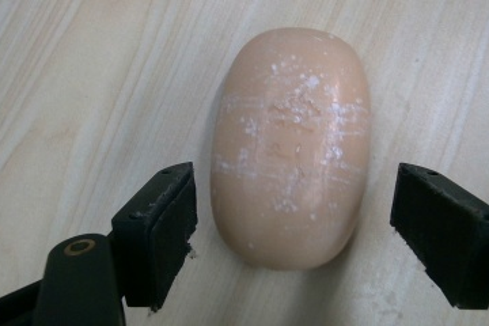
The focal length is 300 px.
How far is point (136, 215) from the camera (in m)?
0.07
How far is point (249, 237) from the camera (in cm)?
10.3
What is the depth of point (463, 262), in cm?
6.8
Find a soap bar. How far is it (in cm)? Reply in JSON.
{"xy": [291, 135], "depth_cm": 10.2}
